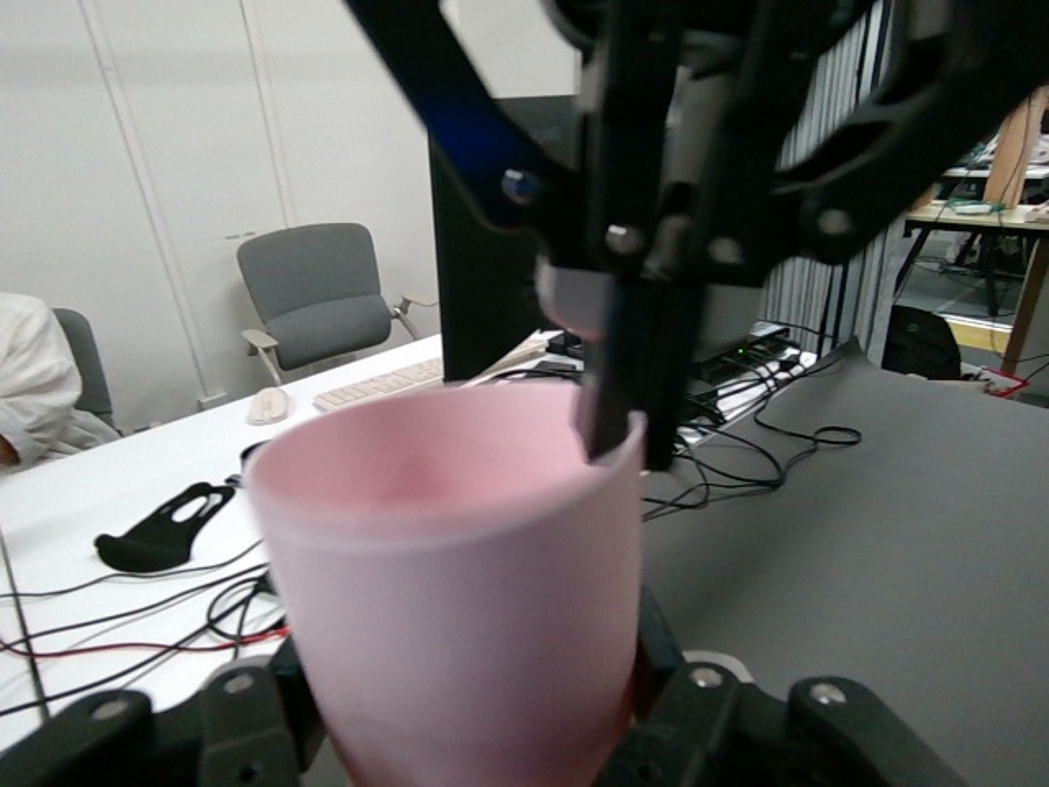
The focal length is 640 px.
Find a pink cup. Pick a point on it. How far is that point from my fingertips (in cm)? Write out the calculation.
Where the fingertips would meet: at (490, 640), depth ≈ 16.4 cm
Pink cup: at (456, 558), depth ≈ 9.0 cm
Ahead = object depth - fingertip depth = 9.0 - 16.4 = -7.4 cm
Right of the fingertips ≈ 0.0 cm
Down from the fingertips ≈ -4.0 cm
Total distance = √(ahead² + right² + down²) = √((-7.4)² + 0.0² + (-4.0)²) = 8.4 cm
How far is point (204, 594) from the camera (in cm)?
67.9
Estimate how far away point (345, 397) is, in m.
1.096
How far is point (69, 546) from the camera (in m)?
0.776
